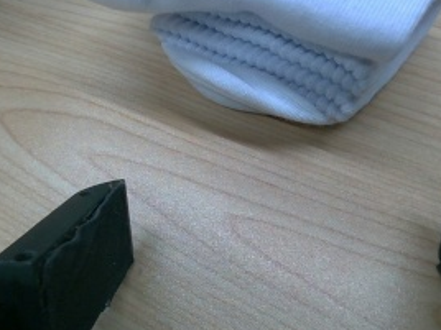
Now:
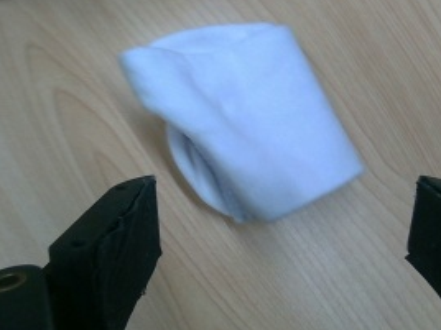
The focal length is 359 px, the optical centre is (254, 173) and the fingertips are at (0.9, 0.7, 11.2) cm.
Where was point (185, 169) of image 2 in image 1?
[223, 82]
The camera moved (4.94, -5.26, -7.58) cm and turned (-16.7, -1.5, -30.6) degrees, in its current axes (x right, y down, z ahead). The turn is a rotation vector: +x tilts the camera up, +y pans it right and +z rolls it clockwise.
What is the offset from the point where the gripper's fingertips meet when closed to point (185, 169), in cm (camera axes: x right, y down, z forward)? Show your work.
Same point in image 1: (223, 82)
Lens distortion: small
Corrected for the turn = (223, 82) rotated by (16.7, 1.5, 30.6) degrees = (316, -38)
Shift in y = -38 - 169 = -207 px
Pixels from centre = -38 - 173 = -211 px
Depth = (focal length × move down - pixels from centre × move ahead) / shift = (359 × (-5.26) - (-211) × (-7.58)) / (-207) = (-1888.34 - 1599.38) / (-207) = -3487.72 / (-207) = 16.8 cm
Right of the camera = (x - centre x) × depth / focal length = (185 - 254) × 16.8 / 359 = -3.2 cm
Down from the camera = (y - centre y) × depth / focal length = (169 - 173) × 16.8 / 359 = -0.2 cm
From the fingertips = (right, down, depth) - fingertips = (-3.2, -0.2, 16.8) - (0.9, 0.7, 11.2) = (-4.1, -0.9, 5.6) cm
If I closed now, would that point be between the fingertips? no
